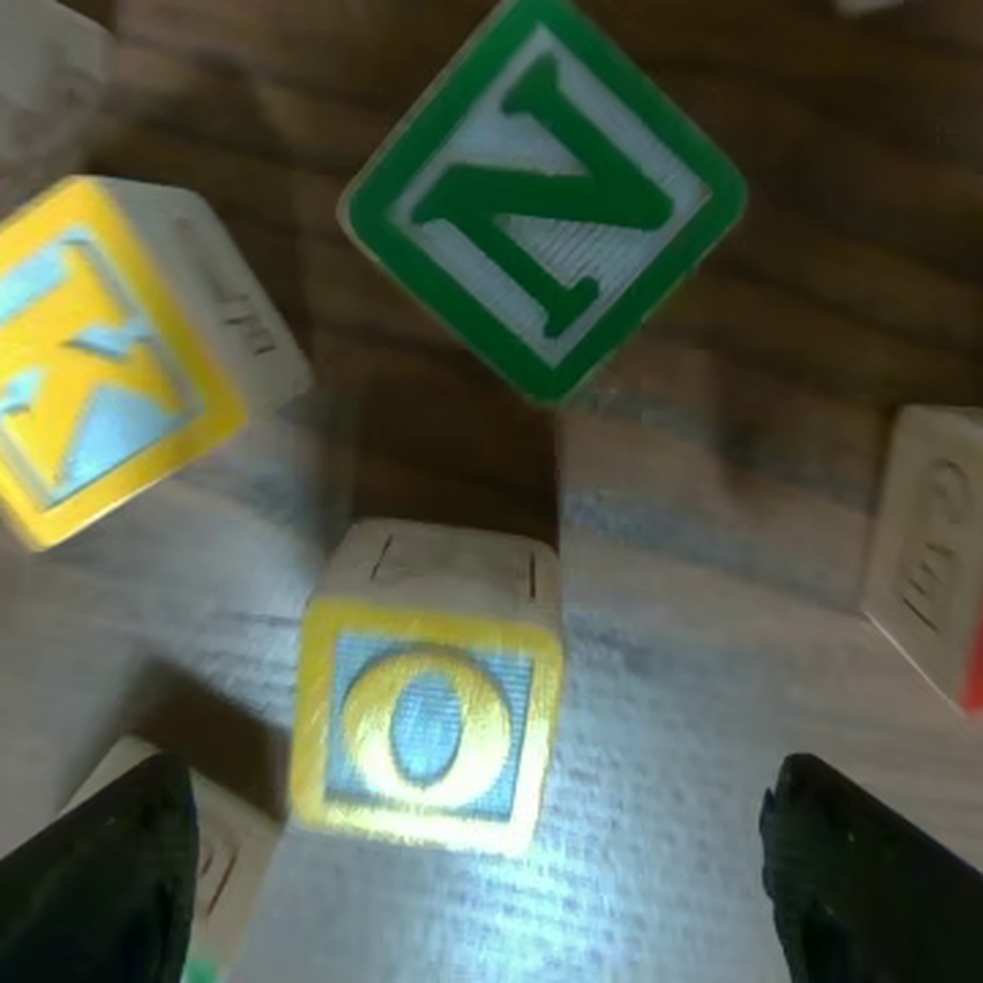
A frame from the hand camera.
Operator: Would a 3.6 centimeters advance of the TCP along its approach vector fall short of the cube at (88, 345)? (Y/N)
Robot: N.
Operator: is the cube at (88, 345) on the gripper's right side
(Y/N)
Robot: N.
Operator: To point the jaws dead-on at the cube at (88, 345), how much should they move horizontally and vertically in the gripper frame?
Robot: Left 3.9 centimeters, then up 4.5 centimeters.
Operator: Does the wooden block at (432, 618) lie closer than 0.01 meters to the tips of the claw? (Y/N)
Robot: N.
